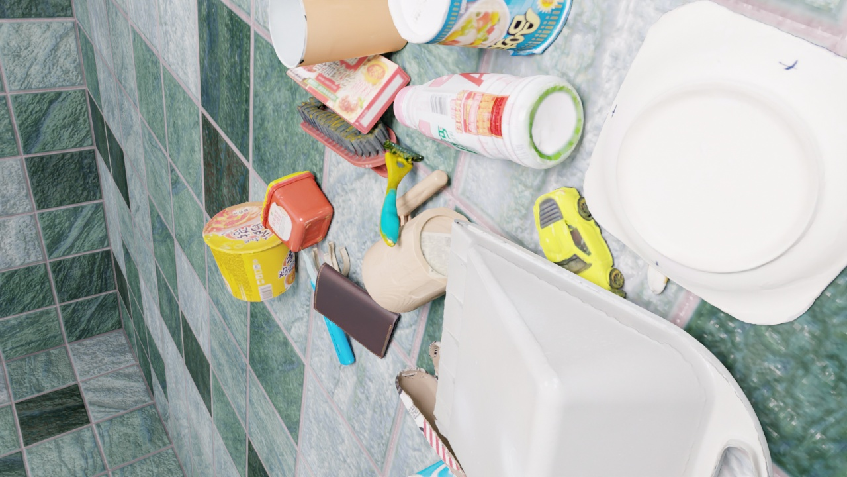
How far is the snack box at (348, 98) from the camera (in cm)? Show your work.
Edges: (288, 70), (369, 131)
Actual size parallel to the image plane: about 11.1 cm
Size in pixels = sqrt((369 - 288)^2 + (131 - 70)^2) = 101 px
Focal length: about 610 px
Depth = focal length * actual size / size in pixels = 610 * 11.1 / 101 = 67.0 cm
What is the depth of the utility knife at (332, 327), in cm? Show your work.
Edges: (307, 249), (348, 364)
Actual size parallel to the image plane: about 17.1 cm
Size in pixels = sqrt((348 - 307)^2 + (364 - 249)^2) = 122 px
Depth = focal length * actual size / size in pixels = 610 * 17.1 / 122 = 85.5 cm
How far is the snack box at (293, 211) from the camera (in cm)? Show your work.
Edges: (297, 172), (297, 252)
Actual size parallel to the image plane: about 11.1 cm
Size in pixels = 252 - 172 = 80 px
Depth = focal length * actual size / size in pixels = 610 * 11.1 / 80 = 84.6 cm
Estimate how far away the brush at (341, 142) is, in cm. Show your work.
Edges: (301, 103), (396, 141)
Actual size parallel to the image plane: about 11.7 cm
Size in pixels = sqrt((396 - 301)^2 + (141 - 103)^2) = 102 px
Depth = focal length * actual size / size in pixels = 610 * 11.7 / 102 = 70.0 cm
